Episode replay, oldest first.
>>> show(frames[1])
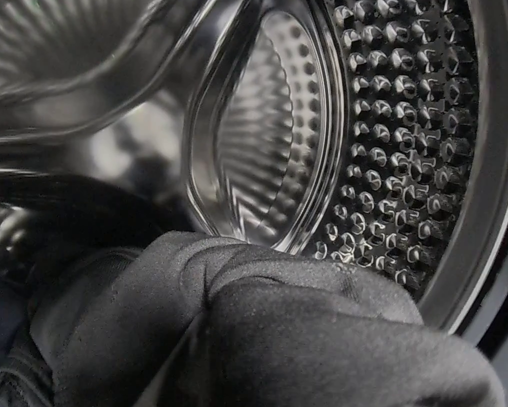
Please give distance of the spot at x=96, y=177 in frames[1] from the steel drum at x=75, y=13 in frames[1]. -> Approximately 13.5 centimeters
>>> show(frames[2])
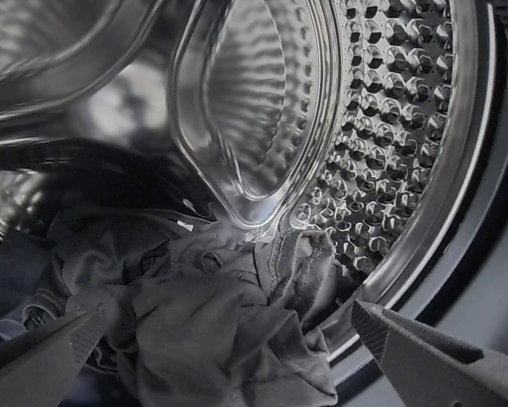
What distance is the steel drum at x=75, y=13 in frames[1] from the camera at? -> Approximately 13.9 centimeters
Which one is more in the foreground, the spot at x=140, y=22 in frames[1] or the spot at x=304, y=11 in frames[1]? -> The spot at x=140, y=22 in frames[1]
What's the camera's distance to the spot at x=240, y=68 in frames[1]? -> Approximately 23.0 centimeters
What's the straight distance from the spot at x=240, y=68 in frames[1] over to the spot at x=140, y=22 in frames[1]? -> Approximately 10.2 centimeters
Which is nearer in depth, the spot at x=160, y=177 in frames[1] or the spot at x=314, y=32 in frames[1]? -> The spot at x=160, y=177 in frames[1]
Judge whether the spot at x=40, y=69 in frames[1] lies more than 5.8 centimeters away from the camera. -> Yep
